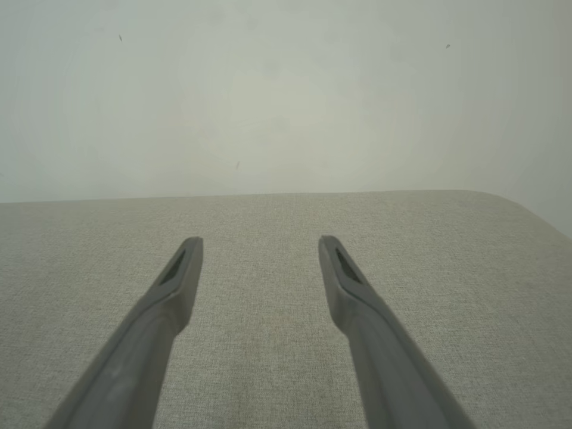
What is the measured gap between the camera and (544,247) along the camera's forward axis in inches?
12.39

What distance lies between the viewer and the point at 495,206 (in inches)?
16.00

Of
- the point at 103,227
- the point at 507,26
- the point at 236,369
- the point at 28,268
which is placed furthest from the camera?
the point at 507,26

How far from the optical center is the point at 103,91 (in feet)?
1.679

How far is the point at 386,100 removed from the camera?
511 mm

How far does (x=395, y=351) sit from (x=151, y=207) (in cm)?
40.2

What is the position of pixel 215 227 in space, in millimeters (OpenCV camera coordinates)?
(-83, 17, 345)

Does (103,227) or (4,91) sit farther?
(4,91)

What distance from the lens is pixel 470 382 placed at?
0.607ft

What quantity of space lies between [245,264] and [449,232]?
22.9 centimetres

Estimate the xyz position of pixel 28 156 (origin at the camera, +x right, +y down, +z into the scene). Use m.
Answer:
(-0.541, -0.122, 0.573)

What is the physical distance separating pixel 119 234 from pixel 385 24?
49.1 centimetres

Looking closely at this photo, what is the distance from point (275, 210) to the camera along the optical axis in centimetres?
38.4

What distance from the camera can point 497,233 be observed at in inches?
13.23

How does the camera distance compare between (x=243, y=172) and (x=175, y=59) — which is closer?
(x=175, y=59)

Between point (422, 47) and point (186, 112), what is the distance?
1.354ft

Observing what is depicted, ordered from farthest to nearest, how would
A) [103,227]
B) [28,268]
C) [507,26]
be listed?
[507,26], [103,227], [28,268]

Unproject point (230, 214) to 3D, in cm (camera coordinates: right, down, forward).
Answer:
(-7.2, 0.1, 37.6)

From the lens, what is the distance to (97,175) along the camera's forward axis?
590mm

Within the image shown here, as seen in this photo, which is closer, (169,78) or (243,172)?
(169,78)

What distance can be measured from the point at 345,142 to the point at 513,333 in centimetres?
40.0

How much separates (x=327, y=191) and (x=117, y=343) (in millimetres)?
550

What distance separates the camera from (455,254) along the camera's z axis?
297 millimetres
